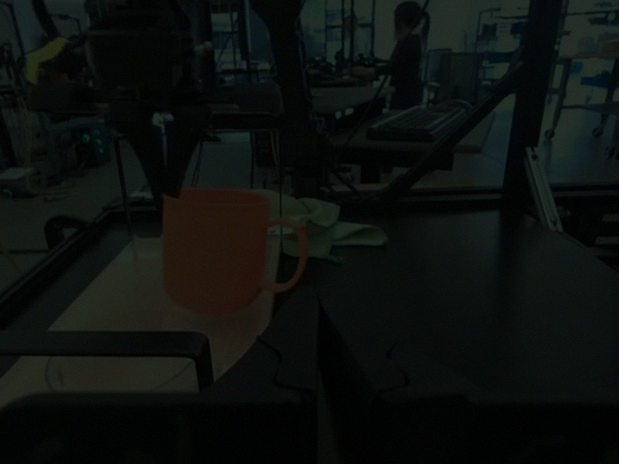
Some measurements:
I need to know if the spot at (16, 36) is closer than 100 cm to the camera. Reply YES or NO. NO
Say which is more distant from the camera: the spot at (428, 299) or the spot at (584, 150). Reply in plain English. It would be the spot at (584, 150).
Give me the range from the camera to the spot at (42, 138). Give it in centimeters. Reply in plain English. 358.1 cm.
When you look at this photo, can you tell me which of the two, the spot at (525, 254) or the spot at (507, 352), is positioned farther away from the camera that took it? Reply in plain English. The spot at (525, 254).
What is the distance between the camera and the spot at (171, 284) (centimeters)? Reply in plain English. 31.6 cm from the camera.
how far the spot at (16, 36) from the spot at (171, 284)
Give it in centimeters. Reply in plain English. About 435.6 cm apart.
